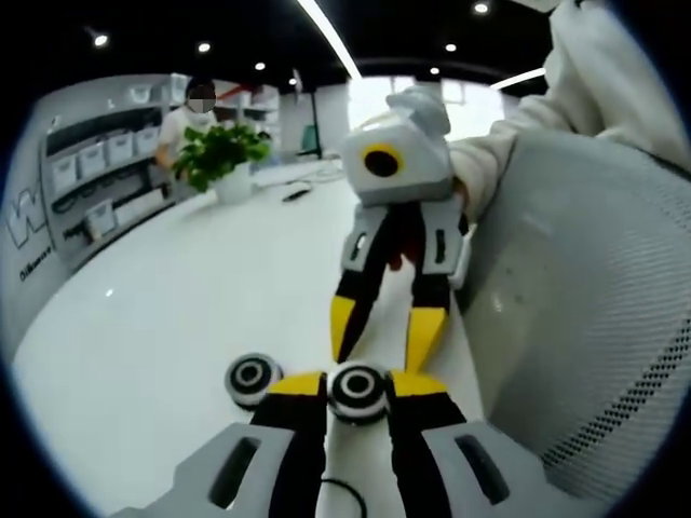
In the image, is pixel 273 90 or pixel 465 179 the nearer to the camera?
pixel 465 179

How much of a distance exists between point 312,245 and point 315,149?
6.052ft

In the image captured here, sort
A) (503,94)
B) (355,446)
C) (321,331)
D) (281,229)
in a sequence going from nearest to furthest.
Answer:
(355,446) → (321,331) → (281,229) → (503,94)

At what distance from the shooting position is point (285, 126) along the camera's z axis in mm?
4335

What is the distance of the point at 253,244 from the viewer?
0.358 m

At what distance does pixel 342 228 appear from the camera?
0.386 m

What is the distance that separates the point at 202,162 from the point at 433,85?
5264 millimetres

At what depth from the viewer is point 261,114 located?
10.953ft

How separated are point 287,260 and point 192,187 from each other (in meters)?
0.604

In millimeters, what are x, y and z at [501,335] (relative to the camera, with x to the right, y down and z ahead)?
(126, 60, 157)

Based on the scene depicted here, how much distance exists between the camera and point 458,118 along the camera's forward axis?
12.757 ft

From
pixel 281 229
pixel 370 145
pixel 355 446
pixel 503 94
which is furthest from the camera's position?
pixel 503 94

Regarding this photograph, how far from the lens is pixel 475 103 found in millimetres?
3607

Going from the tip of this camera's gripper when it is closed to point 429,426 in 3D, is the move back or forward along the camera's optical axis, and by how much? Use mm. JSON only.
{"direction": "back", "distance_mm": 55}

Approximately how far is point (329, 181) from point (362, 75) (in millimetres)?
4989

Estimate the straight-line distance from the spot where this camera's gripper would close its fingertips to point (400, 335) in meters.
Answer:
0.072

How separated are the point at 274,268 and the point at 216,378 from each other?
166 millimetres

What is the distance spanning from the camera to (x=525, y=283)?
152 mm

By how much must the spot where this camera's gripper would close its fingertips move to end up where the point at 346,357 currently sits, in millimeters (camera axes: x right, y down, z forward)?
(-8, 10, 42)

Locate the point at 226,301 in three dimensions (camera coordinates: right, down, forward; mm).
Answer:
(-141, 42, 228)

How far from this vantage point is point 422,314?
12.9 centimetres

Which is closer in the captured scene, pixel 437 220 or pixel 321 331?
pixel 437 220

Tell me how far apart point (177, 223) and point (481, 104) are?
5700 millimetres

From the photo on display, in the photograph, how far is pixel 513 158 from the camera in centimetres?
18.9

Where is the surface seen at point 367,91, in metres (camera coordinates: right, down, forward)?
(0.341, -3.840, 4.031)

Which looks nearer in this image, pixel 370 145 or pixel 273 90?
pixel 370 145

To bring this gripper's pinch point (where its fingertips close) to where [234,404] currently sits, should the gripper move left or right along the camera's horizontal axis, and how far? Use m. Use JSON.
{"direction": "left", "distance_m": 0.086}
